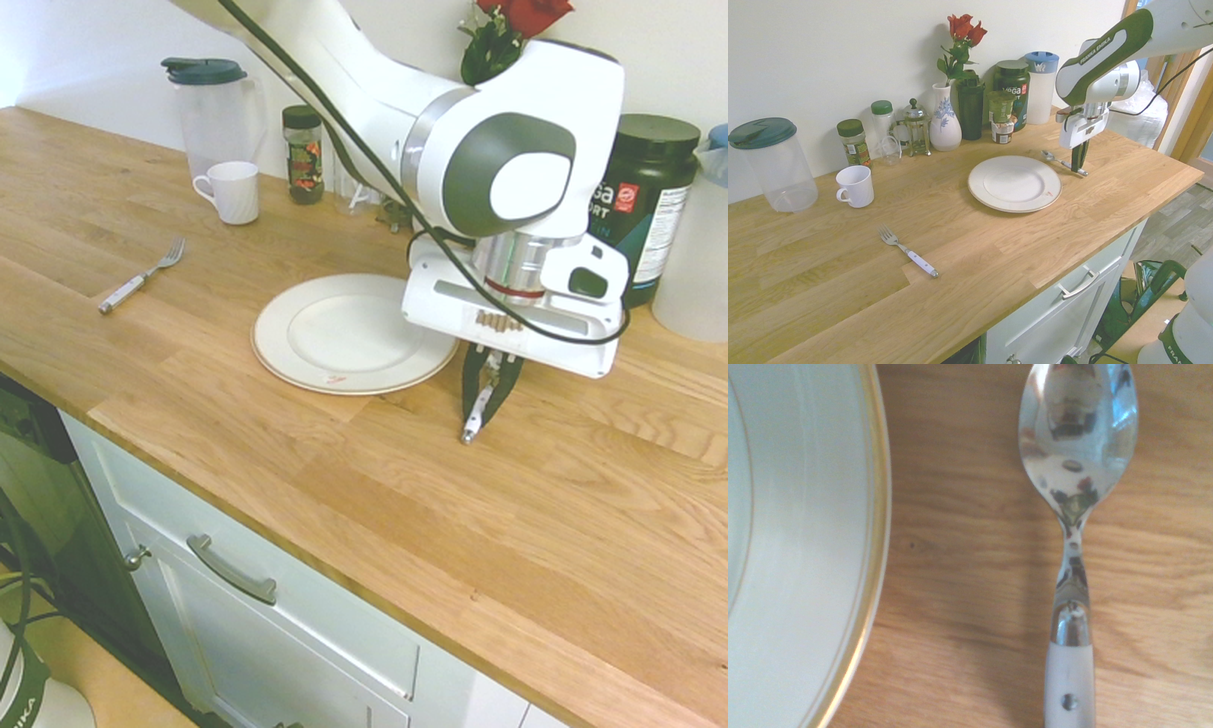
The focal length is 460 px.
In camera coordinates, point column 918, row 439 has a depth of 16.1 cm.
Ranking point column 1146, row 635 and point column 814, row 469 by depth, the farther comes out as point column 1146, row 635.
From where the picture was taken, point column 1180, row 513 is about 15.5 cm away.
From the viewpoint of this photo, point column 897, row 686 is 16.8 cm away.
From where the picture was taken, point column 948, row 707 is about 16.7 cm away.
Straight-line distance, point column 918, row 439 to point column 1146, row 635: 10.4 cm.
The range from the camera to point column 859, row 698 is 17.0 cm.
